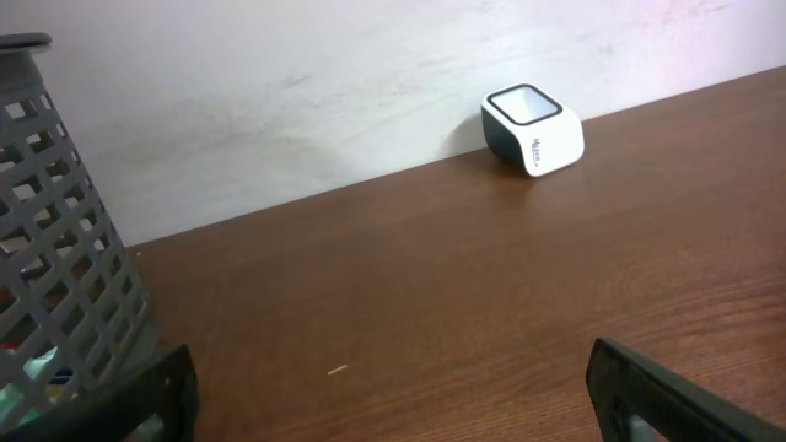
need width of the scanner near (532, 130) About 120 mm
Camera-to-scanner near (532, 130) range? About 482 mm
